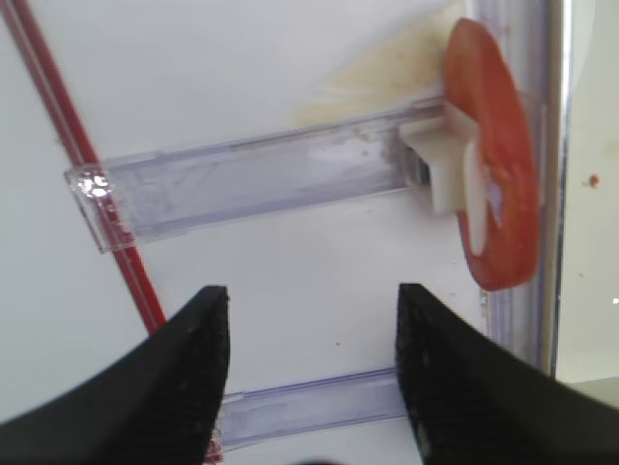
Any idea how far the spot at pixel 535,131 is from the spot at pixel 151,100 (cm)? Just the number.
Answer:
15.4
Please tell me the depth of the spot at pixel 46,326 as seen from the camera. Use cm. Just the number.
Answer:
23.3
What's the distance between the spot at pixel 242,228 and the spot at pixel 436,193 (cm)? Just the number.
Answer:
9.1
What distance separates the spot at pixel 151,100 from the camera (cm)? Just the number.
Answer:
18.5
